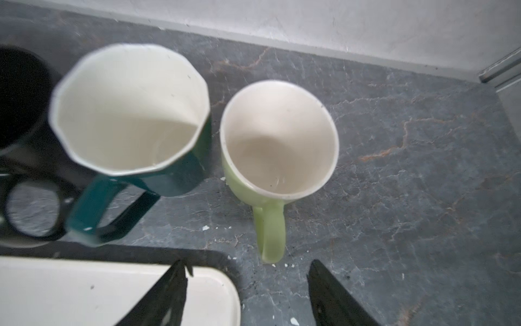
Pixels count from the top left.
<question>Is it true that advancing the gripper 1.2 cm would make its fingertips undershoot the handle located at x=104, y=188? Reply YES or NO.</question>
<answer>YES.</answer>
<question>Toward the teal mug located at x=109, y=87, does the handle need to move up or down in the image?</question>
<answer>Up.</answer>
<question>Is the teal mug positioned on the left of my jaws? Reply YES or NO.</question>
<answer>YES.</answer>
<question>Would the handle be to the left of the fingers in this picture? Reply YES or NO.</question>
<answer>YES.</answer>
